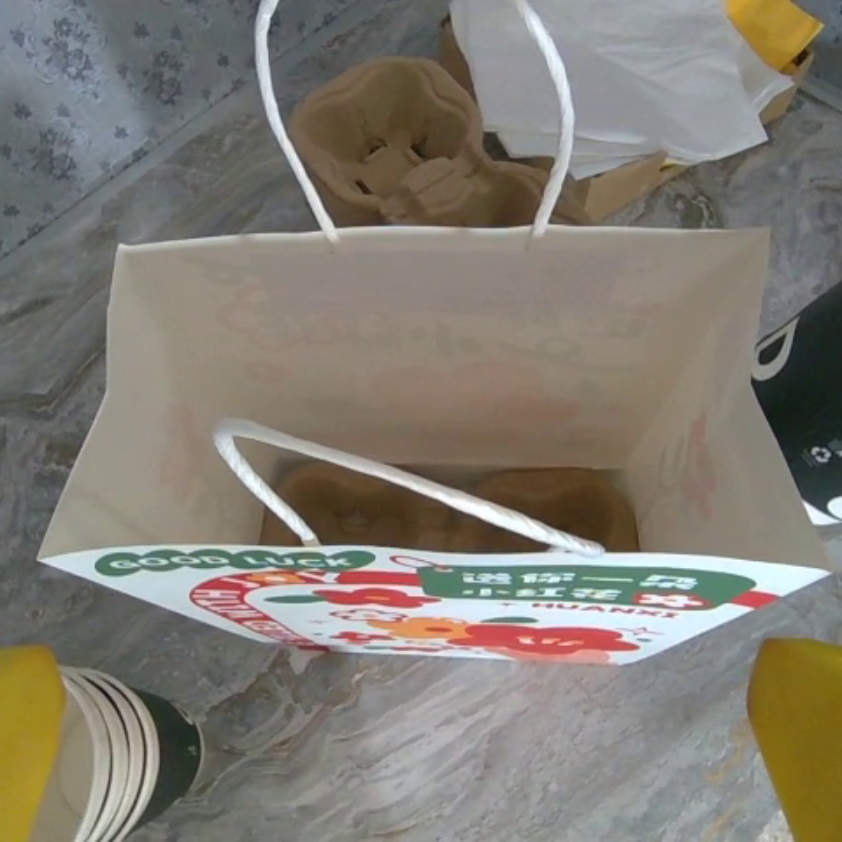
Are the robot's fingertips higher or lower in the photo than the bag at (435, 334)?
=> The robot's fingertips are lower in the photo.
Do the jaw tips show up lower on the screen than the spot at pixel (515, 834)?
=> No.
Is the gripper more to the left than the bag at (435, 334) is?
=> yes
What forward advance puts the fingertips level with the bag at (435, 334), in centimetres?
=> About 20.0 cm, forward only.
